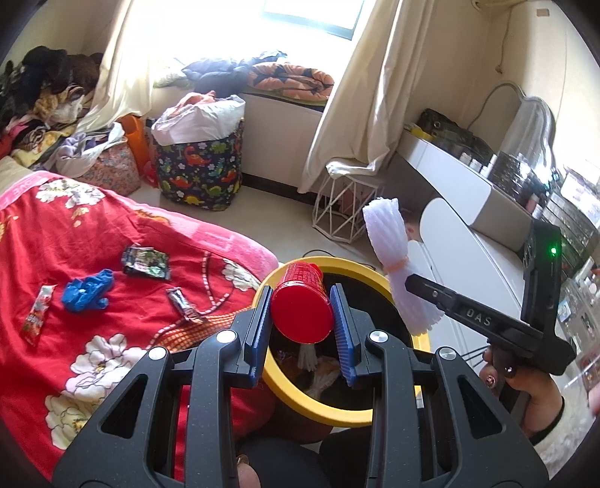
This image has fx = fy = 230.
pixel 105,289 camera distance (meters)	0.217
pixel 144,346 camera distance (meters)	0.196
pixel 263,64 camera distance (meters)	1.134
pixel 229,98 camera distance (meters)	1.086
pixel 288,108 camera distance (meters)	1.246
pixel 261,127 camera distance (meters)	1.318
